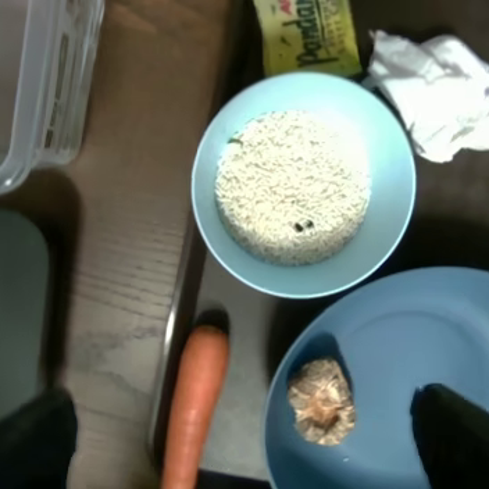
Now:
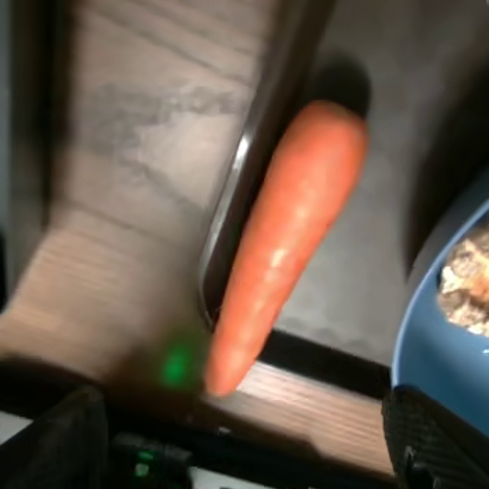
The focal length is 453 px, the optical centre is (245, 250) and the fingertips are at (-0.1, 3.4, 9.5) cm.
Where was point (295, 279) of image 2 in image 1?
[205, 429]
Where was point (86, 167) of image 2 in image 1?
[74, 379]
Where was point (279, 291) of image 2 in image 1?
[195, 436]
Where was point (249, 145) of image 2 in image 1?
[167, 354]
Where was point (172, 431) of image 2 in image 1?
out of view
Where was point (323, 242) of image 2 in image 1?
[217, 403]
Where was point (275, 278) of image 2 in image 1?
[193, 430]
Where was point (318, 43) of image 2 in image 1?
[197, 298]
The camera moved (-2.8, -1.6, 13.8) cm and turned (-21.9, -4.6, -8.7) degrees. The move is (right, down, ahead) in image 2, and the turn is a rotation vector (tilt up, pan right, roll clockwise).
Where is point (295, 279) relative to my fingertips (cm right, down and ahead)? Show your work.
Match in image 1: (205, 429)
Lens distortion: small
With the camera's turn undone = (205, 429) rotated by (21.9, 4.6, 8.7) degrees = (231, 243)
Shift in x = 231 - 295 = -64 px
Pixels from centre = 231 - 245 = -14 px
Depth = (focal length * move right - pixels from centre * move ahead) / shift = (453 * (-2.8) - (-14) * 13.8) / (-64) = (-1268.4 - (-193.2)) / (-64) = -1075.2 / (-64) = 16.8 cm
Right of the camera = (x - centre x) * depth / focal length = (295 - 245) * 16.8 / 453 = 1.9 cm
Down from the camera = (y - centre y) * depth / focal length = (279 - 250) * 16.8 / 453 = 1.1 cm
Offset = (right, down, depth) - fingertips = (1.9, 1.1, 16.8) - (-0.1, 3.4, 9.5) = (2.0, -2.3, 7.3) cm
Between the fingers? no
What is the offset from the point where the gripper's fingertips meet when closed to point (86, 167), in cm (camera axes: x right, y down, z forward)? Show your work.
Match in image 1: (74, 379)
Lens distortion: small
With the camera's turn undone = (74, 379) rotated by (21.9, 4.6, 8.7) degrees = (114, 179)
Shift in x = 114 - 86 = 28 px
Pixels from centre = 114 - 245 = -131 px
Depth = (focal length * move right - pixels from centre * move ahead) / shift = (453 * (-2.8) - (-131) * 13.8) / 28 = (-1268.4 - (-1807.8)) / 28 = 539.4 / 28 = 19.3 cm
Right of the camera = (x - centre x) * depth / focal length = (86 - 245) * 19.3 / 453 = -6.8 cm
Down from the camera = (y - centre y) * depth / focal length = (167 - 250) * 19.3 / 453 = -3.5 cm
Offset = (right, down, depth) - fingertips = (-6.8, -3.5, 19.3) - (-0.1, 3.4, 9.5) = (-6.7, -6.9, 9.8) cm
Between the fingers? no
